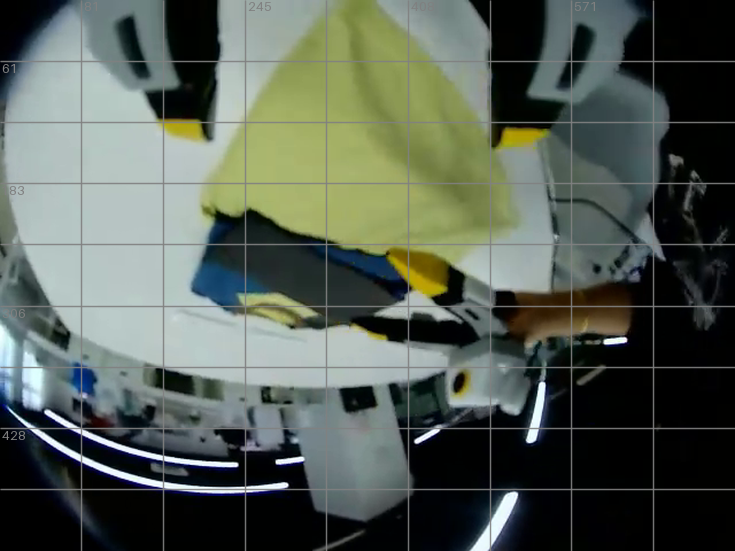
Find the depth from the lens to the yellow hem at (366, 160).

roughly 21 cm

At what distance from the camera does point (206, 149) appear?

roughly 16 cm

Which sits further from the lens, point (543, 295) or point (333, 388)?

point (333, 388)

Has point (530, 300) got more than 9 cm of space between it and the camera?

yes

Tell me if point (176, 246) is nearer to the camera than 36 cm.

yes

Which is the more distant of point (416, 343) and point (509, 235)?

point (509, 235)

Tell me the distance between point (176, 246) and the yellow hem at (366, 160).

roughly 24 cm

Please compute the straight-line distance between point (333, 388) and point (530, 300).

roughly 293 cm

